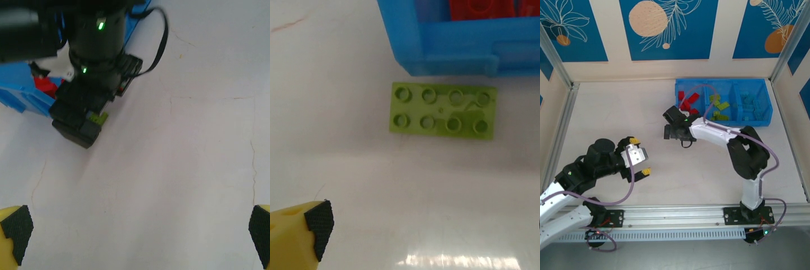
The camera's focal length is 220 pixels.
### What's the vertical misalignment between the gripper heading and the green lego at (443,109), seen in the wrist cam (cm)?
Up by 2.7 cm.

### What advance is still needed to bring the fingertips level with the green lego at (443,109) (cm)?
About 5.5 cm.

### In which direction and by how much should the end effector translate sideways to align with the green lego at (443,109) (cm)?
Right by 0.4 cm.

